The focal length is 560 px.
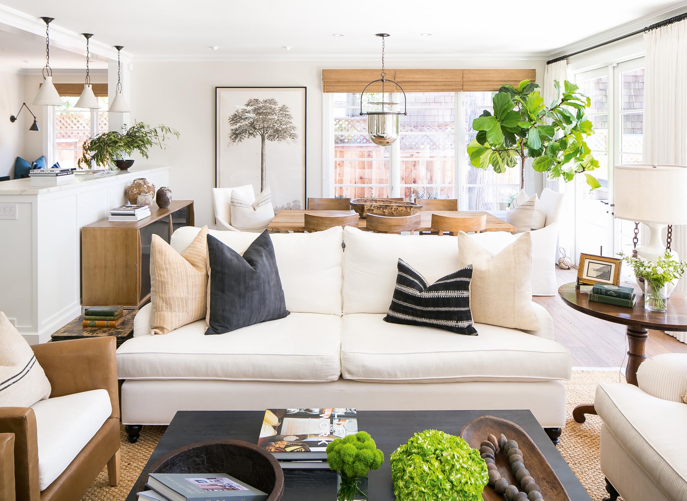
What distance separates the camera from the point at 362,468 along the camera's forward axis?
1400mm

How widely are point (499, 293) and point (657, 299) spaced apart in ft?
2.36

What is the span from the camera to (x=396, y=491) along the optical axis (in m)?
1.33

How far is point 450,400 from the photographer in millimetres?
2637

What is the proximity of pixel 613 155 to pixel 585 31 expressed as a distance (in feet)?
4.13

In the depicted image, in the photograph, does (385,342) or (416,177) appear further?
(416,177)

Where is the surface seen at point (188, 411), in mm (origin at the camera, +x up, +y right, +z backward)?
(-599, -576, -2082)

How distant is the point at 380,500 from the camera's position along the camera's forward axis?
1.57 metres

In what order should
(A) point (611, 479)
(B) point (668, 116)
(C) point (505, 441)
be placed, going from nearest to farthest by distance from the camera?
1. (C) point (505, 441)
2. (A) point (611, 479)
3. (B) point (668, 116)

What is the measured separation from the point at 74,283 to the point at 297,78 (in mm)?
3936

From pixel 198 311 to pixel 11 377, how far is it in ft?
3.48

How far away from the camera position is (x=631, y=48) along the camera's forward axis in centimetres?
522

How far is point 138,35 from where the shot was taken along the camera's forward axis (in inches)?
228

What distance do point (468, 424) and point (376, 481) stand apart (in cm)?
38

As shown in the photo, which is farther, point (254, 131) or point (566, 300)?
point (254, 131)

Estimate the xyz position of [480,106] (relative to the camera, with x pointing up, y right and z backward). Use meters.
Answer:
(1.86, 1.77, -7.29)

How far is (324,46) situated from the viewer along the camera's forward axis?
21.4ft

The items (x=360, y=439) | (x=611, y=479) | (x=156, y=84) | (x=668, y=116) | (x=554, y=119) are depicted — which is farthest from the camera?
(x=156, y=84)

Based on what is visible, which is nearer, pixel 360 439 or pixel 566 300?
pixel 360 439

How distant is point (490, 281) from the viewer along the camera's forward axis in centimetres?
289

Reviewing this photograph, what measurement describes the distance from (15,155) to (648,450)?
10.1 metres

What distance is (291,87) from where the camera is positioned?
23.5 feet

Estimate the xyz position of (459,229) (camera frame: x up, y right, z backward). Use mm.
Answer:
(172, 966, -4680)
